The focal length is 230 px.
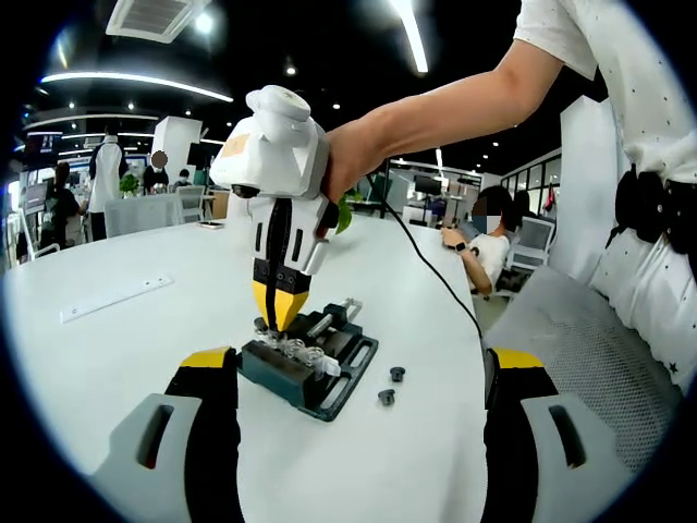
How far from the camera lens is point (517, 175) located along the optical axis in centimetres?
467.2

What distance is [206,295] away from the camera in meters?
0.372

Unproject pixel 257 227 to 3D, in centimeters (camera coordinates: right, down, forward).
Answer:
(-9.3, -2.5, 20.4)

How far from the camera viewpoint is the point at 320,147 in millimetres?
157

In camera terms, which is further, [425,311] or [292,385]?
[425,311]

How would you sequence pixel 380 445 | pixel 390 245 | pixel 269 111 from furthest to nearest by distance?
pixel 390 245 → pixel 380 445 → pixel 269 111

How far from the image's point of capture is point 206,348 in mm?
245

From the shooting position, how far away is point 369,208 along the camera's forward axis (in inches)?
83.01

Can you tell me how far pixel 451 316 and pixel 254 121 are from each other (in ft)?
1.501

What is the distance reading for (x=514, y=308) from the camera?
296 millimetres

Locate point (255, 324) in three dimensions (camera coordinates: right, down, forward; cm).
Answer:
(-10.9, 7.6, 22.5)

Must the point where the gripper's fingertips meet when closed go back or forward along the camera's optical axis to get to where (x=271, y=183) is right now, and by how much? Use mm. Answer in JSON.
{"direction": "forward", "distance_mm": 23}

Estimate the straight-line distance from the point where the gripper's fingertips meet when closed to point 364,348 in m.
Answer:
0.206

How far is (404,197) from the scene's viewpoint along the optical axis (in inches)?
195.22

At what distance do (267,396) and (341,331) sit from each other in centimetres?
13.6

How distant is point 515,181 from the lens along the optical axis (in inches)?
188.14

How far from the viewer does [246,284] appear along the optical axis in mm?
451

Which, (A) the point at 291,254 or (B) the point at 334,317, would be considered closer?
(A) the point at 291,254

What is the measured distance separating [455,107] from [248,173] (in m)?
0.191

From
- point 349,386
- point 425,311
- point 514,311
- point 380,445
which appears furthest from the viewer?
point 425,311

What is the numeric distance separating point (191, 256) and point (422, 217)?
14.864 ft

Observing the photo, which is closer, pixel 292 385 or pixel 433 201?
pixel 292 385

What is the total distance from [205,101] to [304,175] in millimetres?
5519

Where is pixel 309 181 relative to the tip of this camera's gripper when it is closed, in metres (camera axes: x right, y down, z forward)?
(-0.036, -0.110, 0.041)

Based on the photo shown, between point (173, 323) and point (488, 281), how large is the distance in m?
1.076

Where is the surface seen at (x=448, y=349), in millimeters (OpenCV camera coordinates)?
(145, 151, 322)

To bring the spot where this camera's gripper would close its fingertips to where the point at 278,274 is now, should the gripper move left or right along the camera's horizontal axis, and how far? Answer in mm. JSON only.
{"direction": "left", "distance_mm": 74}
